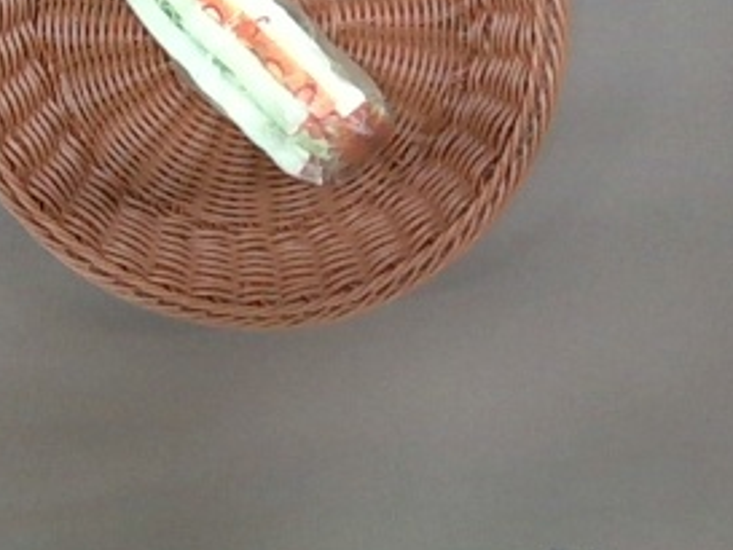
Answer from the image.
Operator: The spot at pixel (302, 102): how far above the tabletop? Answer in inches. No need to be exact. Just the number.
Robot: 5
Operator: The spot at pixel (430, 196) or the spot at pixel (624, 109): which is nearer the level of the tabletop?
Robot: spot at pixel (624, 109)
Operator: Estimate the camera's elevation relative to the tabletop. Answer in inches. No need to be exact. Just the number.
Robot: 21
